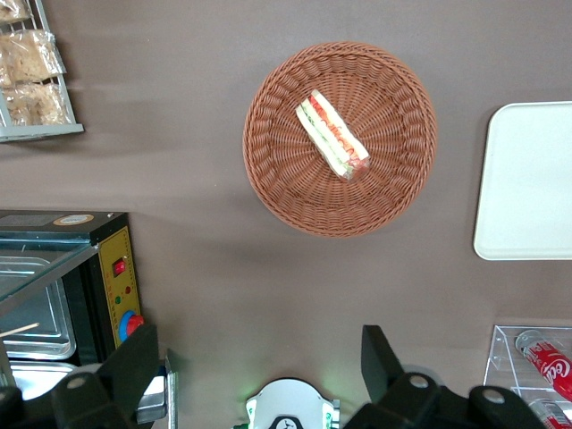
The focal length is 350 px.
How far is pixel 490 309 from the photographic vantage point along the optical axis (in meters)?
0.648

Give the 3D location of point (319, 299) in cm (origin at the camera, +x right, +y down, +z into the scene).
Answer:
(6.0, 15.5, 66.8)

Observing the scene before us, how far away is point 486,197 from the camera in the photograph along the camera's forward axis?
22.98 inches

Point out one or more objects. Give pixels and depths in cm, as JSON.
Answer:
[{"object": "basket", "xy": [277, 179], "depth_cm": 58.7}, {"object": "tray", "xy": [527, 179], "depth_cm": 57.0}, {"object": "sandwich", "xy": [333, 134], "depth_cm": 47.9}]

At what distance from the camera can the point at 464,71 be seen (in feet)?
1.745

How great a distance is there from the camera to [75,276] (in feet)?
1.752

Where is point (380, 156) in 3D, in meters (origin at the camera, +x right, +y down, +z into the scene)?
(0.150, -0.102, 0.568)

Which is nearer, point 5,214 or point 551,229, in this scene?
point 551,229

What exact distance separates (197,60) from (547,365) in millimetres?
763

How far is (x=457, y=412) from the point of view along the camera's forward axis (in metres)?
0.098

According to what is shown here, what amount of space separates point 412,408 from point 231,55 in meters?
0.568

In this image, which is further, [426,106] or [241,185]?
[241,185]

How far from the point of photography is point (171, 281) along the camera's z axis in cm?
68.0

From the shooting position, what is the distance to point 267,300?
67.7 cm

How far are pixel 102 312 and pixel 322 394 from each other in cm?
46.7

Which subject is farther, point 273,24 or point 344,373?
point 344,373

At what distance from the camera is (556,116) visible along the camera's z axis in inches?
21.18

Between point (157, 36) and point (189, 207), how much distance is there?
285mm
